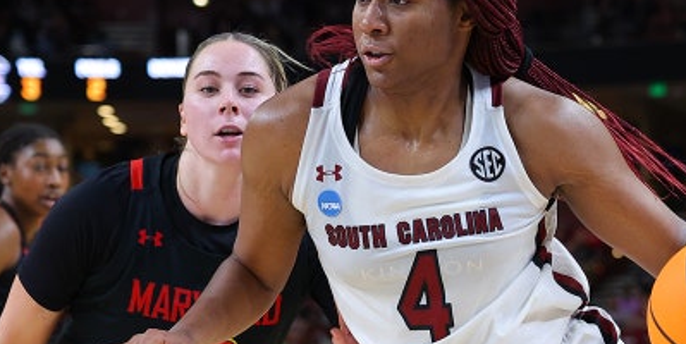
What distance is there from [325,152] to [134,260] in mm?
845

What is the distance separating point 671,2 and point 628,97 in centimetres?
181

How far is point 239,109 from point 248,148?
18.2 inches

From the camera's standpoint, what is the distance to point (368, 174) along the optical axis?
3231mm

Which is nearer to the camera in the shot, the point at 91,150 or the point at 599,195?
the point at 599,195

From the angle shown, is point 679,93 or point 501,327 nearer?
point 501,327

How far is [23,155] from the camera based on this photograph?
573 cm

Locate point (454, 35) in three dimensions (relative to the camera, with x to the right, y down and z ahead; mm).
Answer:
(240, -293, 3251)

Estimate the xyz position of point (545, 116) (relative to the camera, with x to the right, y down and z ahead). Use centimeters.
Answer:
(42, -12, 316)

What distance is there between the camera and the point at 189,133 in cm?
387

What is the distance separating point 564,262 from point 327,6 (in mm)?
18948

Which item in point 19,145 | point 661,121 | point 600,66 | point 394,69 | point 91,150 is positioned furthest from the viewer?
point 91,150

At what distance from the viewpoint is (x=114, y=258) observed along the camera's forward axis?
12.9ft

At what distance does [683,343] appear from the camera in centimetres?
312

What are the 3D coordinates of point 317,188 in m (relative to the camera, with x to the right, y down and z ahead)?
(-0.06, 0.04, 3.30)

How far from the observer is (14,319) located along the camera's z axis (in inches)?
151

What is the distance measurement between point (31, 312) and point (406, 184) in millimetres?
1160

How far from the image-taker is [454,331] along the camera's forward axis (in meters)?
3.21

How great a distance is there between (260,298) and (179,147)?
92 centimetres

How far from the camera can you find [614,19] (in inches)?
786

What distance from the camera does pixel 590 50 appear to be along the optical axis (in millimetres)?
19007

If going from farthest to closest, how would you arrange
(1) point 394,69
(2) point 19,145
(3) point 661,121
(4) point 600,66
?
(3) point 661,121, (4) point 600,66, (2) point 19,145, (1) point 394,69
